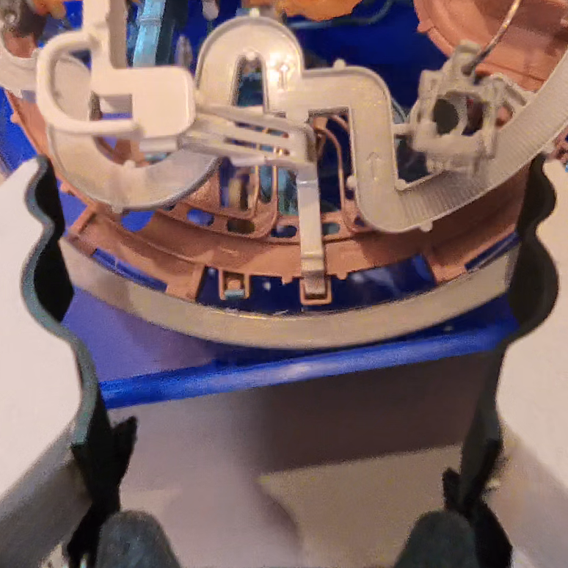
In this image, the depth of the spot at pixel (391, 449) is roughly 23.4 centimetres.
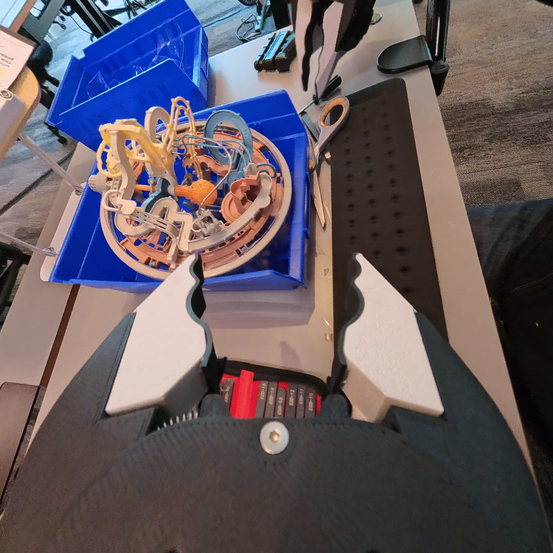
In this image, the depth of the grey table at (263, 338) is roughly 27.8 centimetres.
